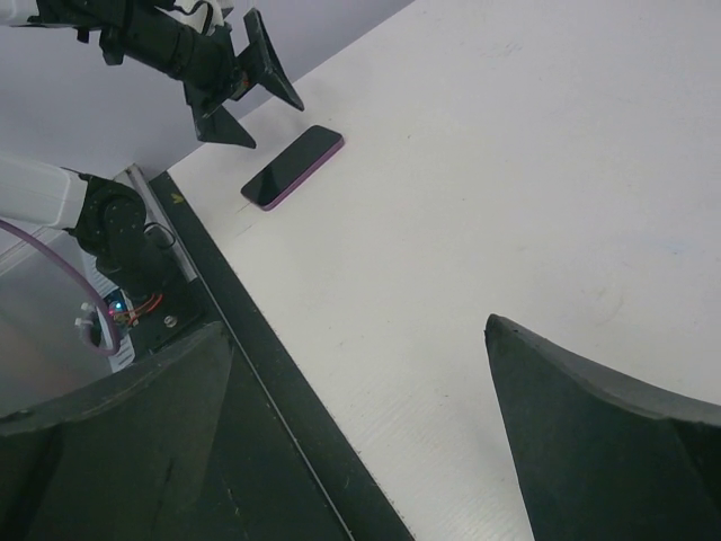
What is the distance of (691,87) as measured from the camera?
1.489 ft

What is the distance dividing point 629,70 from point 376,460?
0.505m

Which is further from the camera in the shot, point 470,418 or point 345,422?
point 345,422

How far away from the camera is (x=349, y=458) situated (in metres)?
0.345

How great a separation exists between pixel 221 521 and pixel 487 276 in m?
0.299

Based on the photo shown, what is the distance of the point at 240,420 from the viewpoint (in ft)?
1.270

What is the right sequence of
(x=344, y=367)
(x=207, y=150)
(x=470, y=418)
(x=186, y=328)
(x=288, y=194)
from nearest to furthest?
(x=470, y=418), (x=344, y=367), (x=186, y=328), (x=288, y=194), (x=207, y=150)

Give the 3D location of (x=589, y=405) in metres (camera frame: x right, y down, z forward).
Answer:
(0.043, 0.024, 0.082)

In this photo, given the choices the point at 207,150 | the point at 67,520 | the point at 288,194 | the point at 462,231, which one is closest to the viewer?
the point at 67,520

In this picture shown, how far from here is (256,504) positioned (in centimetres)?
33.9

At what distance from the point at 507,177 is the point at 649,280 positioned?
173 millimetres

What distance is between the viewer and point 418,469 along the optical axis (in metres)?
0.321

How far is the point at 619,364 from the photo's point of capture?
319 mm

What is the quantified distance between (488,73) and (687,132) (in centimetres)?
25.2

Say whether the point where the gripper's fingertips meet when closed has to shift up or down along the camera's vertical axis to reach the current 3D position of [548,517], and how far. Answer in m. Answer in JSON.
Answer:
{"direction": "down", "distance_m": 0.039}

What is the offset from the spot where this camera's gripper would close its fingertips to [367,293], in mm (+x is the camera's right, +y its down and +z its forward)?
(7, -1, 281)

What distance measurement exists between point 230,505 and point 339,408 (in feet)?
0.370

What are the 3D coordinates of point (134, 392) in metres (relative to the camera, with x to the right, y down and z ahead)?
(-0.046, 0.023, 0.088)

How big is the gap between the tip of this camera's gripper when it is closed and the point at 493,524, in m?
0.219

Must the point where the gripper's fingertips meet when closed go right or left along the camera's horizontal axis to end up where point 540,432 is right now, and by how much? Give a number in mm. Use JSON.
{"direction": "right", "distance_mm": 45}

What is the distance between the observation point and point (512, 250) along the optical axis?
15.99 inches

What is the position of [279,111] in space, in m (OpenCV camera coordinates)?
(-0.131, -0.264, 0.699)

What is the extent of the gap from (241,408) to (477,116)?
0.425 m

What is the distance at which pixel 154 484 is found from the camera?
94 millimetres

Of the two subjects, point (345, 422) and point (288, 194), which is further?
point (288, 194)

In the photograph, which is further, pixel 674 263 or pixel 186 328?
pixel 186 328

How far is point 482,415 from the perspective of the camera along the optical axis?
1.080 ft
